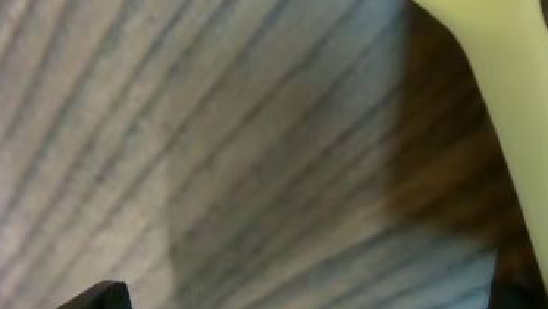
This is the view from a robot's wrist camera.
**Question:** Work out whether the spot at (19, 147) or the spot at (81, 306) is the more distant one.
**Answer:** the spot at (19, 147)

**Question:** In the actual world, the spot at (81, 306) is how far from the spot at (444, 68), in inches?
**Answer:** roughly 3.0 inches

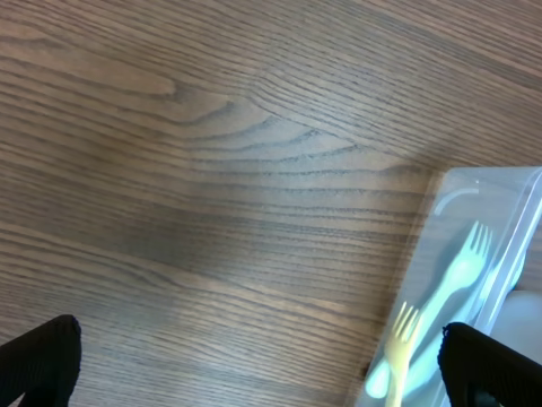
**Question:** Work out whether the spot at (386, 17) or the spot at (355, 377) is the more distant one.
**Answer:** the spot at (355, 377)

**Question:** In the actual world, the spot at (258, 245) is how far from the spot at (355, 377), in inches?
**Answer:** roughly 5.4 inches

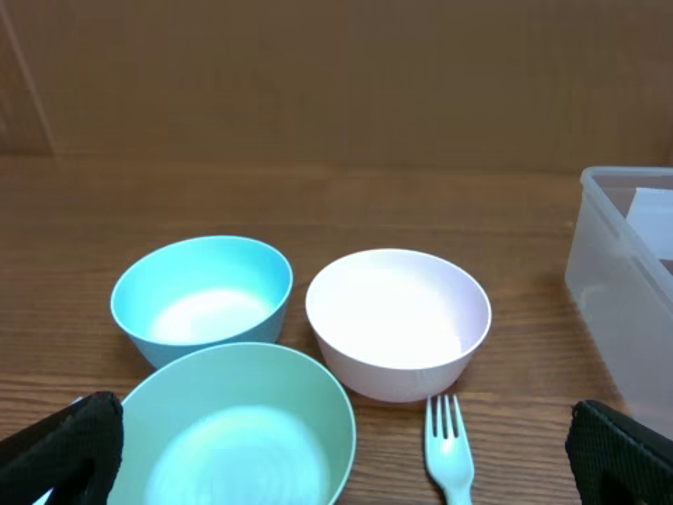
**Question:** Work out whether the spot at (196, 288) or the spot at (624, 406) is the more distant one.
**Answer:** the spot at (196, 288)

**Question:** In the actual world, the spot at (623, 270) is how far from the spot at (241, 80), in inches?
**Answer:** roughly 17.9 inches

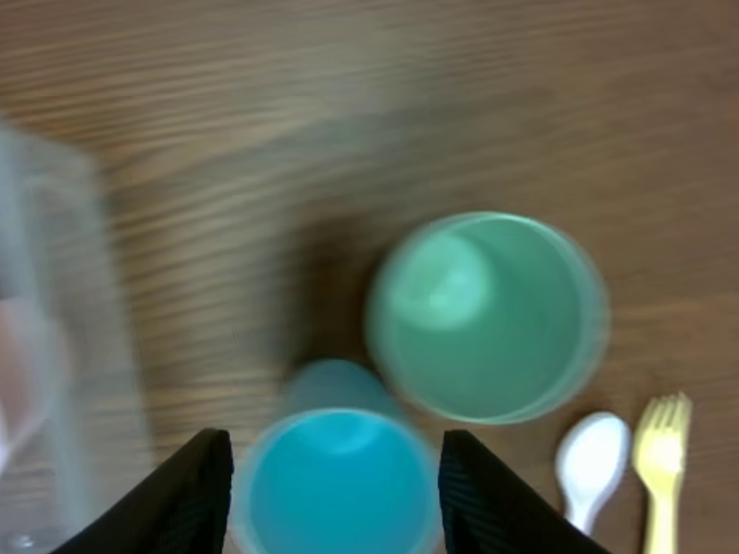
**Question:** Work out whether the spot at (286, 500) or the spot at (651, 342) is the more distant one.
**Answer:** the spot at (651, 342)

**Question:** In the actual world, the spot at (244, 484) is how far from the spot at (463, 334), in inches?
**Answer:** roughly 5.1 inches

